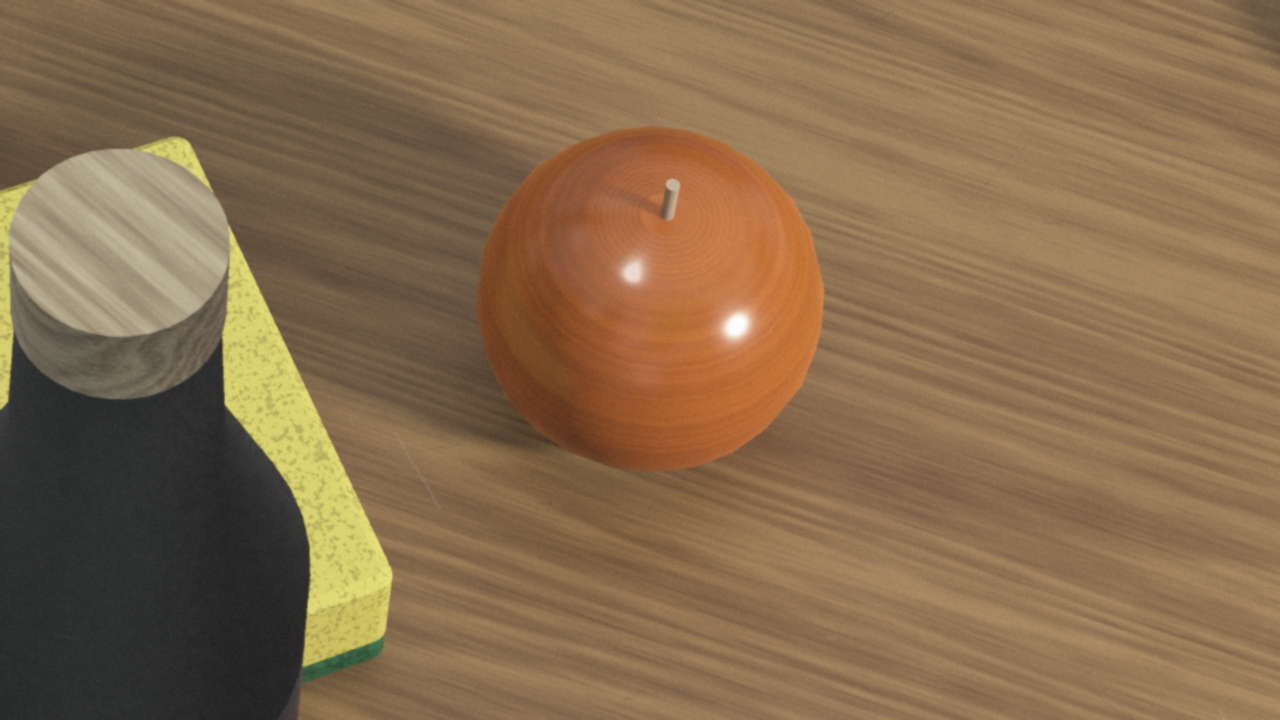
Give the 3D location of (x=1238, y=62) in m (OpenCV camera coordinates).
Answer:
(0.120, -0.060, 0.977)

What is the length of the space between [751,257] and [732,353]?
0.059 feet

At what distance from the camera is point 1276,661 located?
909 millimetres

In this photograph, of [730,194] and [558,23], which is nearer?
[730,194]

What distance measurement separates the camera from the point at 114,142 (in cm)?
94.1

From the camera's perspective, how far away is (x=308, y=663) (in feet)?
2.882

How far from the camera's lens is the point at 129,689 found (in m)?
0.718

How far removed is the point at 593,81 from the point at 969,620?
0.136 m

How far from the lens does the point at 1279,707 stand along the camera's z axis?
904 mm

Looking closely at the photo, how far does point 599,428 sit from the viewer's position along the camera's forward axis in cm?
88.1

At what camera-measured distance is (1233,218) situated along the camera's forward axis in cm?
95.8

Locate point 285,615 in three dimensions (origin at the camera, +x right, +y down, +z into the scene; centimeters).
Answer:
(-5.3, 3.9, 73.2)

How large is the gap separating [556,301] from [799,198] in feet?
0.302

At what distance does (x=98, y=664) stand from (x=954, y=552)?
243mm

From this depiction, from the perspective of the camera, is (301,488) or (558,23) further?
(558,23)

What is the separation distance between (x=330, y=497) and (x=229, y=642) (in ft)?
0.494

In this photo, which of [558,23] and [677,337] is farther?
[558,23]

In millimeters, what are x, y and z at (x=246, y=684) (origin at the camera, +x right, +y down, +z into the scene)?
(-59, 49, 730)

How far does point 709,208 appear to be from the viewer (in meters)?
0.877

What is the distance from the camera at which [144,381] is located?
26.14 inches

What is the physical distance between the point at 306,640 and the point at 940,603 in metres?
0.122
